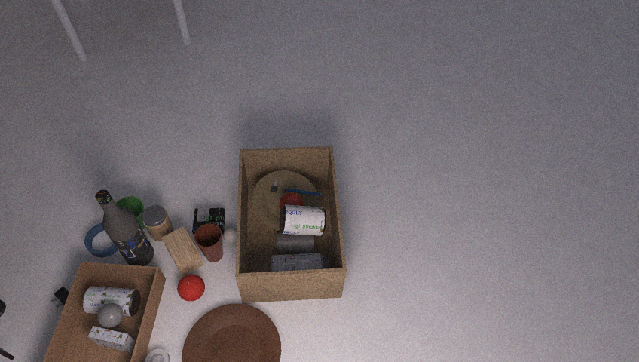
dist the can near (302, 220) to the block near (182, 251) = 1 ft
dist the surface at (259, 231) to the surface at (264, 320) = 1 ft
dist the surface at (214, 199) to the cup near (295, 243) = 1 ft
dist the surface at (389, 84) to the ball near (230, 235) = 3 ft
distance camera to the ball near (230, 235) = 4 ft
